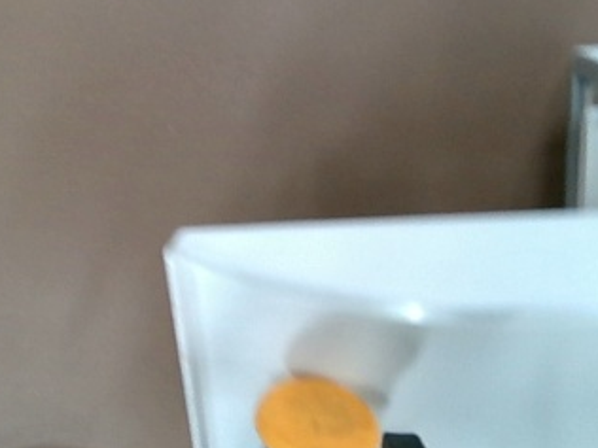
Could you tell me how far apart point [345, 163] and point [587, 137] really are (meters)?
Approximately 0.138 m.
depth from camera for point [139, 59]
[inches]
Approximately 16.3 in.
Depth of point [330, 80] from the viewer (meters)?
Approximately 0.416 m.
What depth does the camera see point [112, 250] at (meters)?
Approximately 0.462 m.
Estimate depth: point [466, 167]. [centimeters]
Approximately 43.4 cm.
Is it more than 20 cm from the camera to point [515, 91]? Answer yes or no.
Yes.
